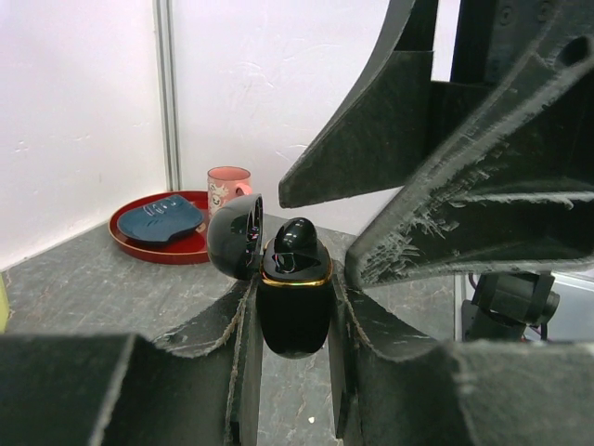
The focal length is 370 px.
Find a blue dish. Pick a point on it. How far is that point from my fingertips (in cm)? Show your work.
Where the fingertips would meet: at (298, 269), depth ≈ 14.9 cm
Blue dish: at (163, 220), depth ≈ 74.3 cm
Forward = object depth − fingertip depth = 74.3 − 14.9 = 59.4 cm
Right of the fingertips ≈ -28.2 cm
Down from the fingertips ≈ -2.6 cm
Straight-line distance = √(forward² + right² + down²) = √(59.4² + (-28.2)² + (-2.6)²) = 65.8 cm
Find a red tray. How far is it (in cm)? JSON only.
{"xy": [188, 250], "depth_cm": 68.4}
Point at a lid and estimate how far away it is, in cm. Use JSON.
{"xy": [234, 241], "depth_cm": 10.7}
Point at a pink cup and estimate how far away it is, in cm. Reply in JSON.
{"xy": [229, 183], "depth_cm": 70.8}
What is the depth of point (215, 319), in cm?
8.9
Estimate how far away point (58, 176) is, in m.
0.68
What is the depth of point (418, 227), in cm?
10.1
